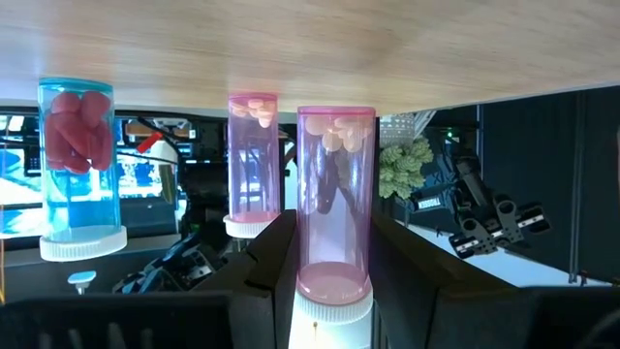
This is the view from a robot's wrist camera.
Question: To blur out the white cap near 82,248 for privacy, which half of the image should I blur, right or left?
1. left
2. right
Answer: 1. left

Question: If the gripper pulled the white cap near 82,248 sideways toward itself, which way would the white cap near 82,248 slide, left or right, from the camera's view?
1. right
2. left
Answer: 1. right

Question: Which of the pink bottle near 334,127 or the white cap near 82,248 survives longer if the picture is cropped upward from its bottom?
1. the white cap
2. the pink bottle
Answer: 2. the pink bottle

